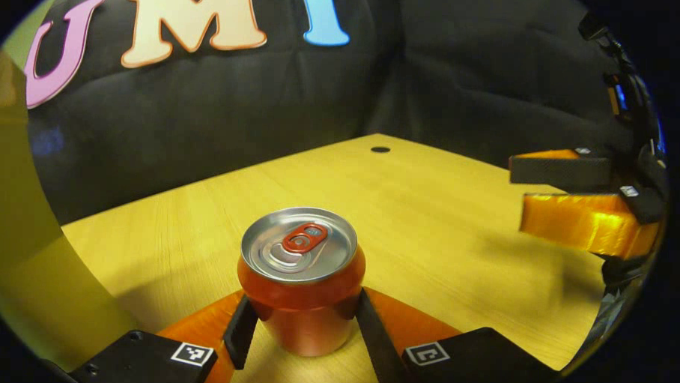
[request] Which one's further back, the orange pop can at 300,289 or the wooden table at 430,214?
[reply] the wooden table
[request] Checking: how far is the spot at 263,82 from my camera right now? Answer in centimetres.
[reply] 50.8 cm
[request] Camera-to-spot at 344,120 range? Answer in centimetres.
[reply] 71.8 cm
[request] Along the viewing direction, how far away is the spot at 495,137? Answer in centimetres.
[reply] 65.7 cm
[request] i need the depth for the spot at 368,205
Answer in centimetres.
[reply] 38.4 cm
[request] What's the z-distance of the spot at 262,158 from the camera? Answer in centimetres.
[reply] 60.0 cm
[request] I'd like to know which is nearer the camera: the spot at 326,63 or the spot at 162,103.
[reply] the spot at 162,103
